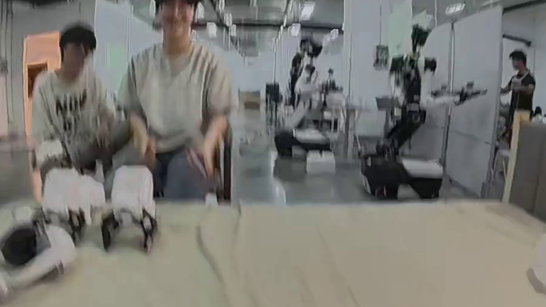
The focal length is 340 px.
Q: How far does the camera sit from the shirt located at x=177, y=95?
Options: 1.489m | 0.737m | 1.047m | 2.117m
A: 1.489m
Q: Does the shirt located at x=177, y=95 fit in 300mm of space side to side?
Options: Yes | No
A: No
